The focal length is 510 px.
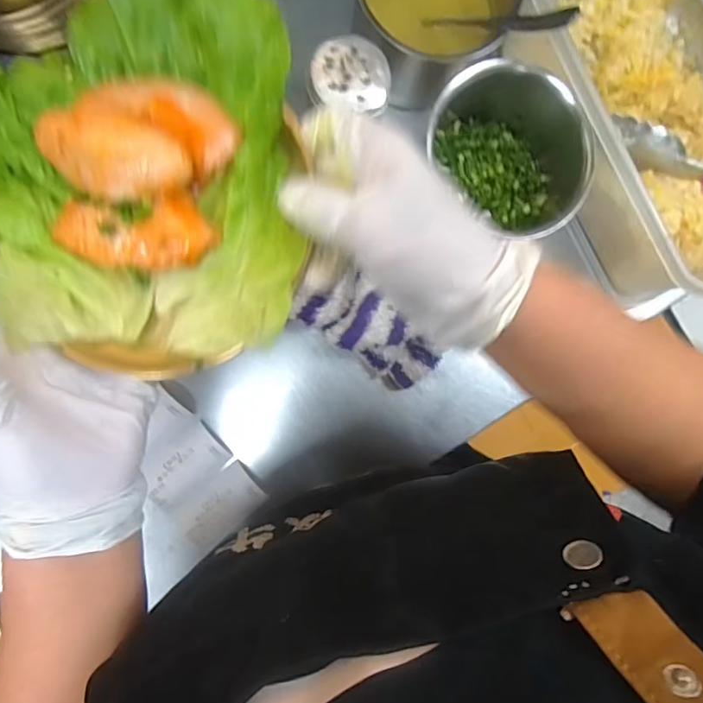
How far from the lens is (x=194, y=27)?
0.853 ft

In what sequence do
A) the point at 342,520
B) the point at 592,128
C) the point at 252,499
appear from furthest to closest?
the point at 252,499, the point at 592,128, the point at 342,520

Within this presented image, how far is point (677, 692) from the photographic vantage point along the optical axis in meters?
0.13

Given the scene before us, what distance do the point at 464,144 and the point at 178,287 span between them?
324 mm

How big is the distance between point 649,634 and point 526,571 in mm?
40

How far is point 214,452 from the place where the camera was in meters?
0.46

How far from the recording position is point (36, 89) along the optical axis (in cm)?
27.2

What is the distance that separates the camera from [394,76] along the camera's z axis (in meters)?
0.49

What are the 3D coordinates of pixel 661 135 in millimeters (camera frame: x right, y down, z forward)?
(259, -178, 440)

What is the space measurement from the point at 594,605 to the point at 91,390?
0.25m

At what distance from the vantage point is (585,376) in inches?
9.55

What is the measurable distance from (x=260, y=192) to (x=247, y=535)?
0.609 ft

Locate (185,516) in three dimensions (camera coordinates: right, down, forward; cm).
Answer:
(-15.1, 15.2, 45.1)

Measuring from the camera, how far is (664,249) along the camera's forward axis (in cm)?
41.2

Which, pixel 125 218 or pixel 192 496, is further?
pixel 192 496

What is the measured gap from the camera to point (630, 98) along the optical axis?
1.646 feet

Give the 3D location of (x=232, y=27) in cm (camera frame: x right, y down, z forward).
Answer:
(-5.7, -15.3, 25.8)

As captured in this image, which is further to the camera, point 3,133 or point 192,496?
point 192,496

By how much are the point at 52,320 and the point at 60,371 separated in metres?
0.03

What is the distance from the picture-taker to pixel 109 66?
0.27 metres

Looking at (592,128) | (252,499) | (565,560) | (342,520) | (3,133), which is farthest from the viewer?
(252,499)

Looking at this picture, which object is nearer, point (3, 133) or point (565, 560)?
point (565, 560)

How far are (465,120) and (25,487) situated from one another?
45.1 centimetres
